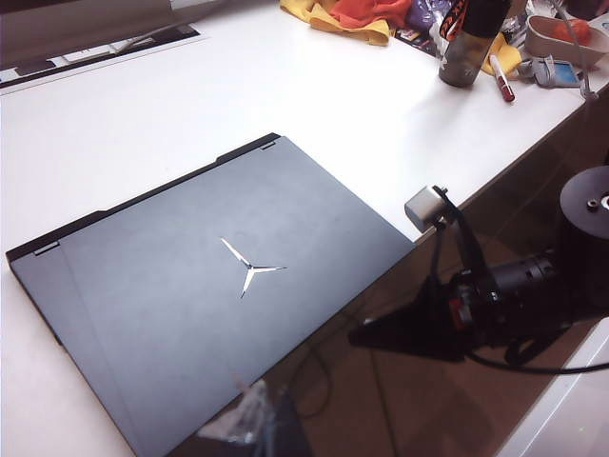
the three-pointed emblem at [250, 269] left-right offset = left: 6.1 cm
the three-pointed emblem at [250, 269] camera distance = 46.6 cm
